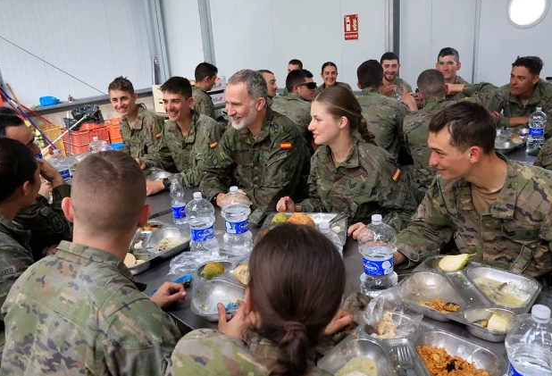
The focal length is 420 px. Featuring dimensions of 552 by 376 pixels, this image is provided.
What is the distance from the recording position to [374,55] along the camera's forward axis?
20.6 feet

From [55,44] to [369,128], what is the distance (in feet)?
19.3

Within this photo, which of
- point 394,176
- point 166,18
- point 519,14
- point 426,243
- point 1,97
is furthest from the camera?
point 166,18

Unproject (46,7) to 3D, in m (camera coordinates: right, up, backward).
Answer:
(-3.79, 2.98, -7.01)

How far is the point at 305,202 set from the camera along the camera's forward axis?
279 centimetres

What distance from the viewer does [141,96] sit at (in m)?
8.39

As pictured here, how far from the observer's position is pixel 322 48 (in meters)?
6.77

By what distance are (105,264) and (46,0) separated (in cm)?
727

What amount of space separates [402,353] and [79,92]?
7.65 m

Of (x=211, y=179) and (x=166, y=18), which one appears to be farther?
(x=166, y=18)

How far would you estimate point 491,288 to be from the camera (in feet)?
5.57

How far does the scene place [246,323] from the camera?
1119mm

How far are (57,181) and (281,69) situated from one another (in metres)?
5.21

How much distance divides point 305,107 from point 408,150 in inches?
51.2

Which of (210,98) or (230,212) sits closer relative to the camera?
(230,212)

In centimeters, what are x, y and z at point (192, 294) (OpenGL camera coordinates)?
(-35, -45, -179)

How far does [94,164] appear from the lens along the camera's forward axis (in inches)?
58.5

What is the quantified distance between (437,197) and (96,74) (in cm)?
718

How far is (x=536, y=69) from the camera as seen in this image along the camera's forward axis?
4536 mm

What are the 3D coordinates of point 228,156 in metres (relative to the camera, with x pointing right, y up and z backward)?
(-0.38, 0.25, -3.37)

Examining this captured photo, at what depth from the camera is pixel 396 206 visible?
252cm

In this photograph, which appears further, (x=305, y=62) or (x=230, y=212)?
(x=305, y=62)

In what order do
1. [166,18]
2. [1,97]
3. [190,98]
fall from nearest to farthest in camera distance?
[190,98]
[1,97]
[166,18]
